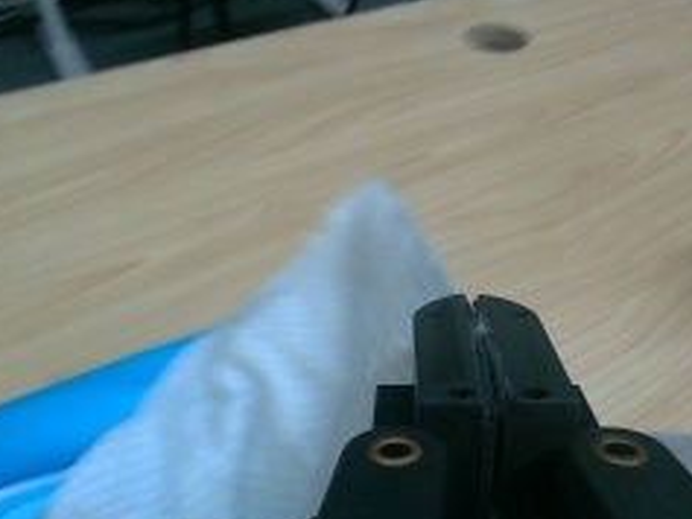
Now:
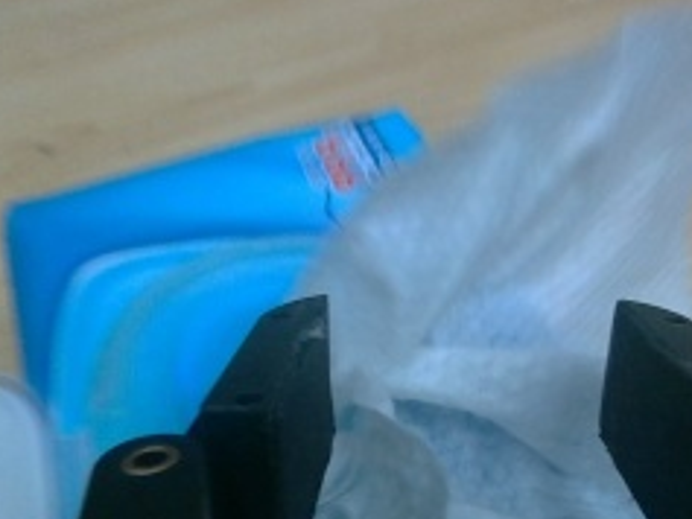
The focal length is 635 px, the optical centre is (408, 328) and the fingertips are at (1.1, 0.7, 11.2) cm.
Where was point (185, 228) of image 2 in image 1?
[62, 457]
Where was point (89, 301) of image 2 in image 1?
out of view
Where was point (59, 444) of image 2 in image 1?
out of view
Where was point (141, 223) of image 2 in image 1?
[21, 455]
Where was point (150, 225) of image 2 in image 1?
[29, 458]
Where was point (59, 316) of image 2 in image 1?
out of view
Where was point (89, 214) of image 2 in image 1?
out of view
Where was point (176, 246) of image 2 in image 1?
[54, 477]
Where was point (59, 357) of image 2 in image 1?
out of view
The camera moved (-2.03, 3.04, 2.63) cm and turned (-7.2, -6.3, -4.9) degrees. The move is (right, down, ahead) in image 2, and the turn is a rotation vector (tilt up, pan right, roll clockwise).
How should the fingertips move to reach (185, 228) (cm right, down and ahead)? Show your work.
In image 1: (62, 457)
Lens distortion: small
Without the rotation = (62, 457) rotated by (7.2, 6.3, 4.9) degrees = (146, 346)
Disparity in y = 346 - 228 = 118 px
Pixels from centre = 346 - 328 = 18 px
Depth = (focal length · move down - pixels from centre · move ahead) / disparity = (635 · 3.04 - 18 · 2.63) / 118 = (1930.4 - 47.34) / 118 = 1883.06 / 118 = 16.0 cm
Right of the camera = (x - centre x) · depth / focal length = (185 - 408) · 16.0 / 635 = -5.6 cm
Down from the camera = (y - centre y) · depth / focal length = (228 - 328) · 16.0 / 635 = -2.5 cm
Offset = (right, down, depth) - fingertips = (-5.6, -2.5, 16.0) - (1.1, 0.7, 11.2) = (-6.7, -3.2, 4.8) cm
Between the fingers? no
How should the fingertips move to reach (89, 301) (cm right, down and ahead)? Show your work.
In image 1: out of view, so can't triangulate
Estimated depth ≈ 14.0 cm
Right of the camera = (x - centre x) · depth / focal length = (89 - 408) · 14.0 / 635 = -7.0 cm
Down from the camera = (y - centre y) · depth / focal length = (301 - 328) · 14.0 / 635 = -0.6 cm
Offset = (right, down, depth) - fingertips = (-7.0, -0.6, 14.0) - (1.1, 0.7, 11.2) = (-8.1, -1.3, 2.8) cm
Between the fingers? no
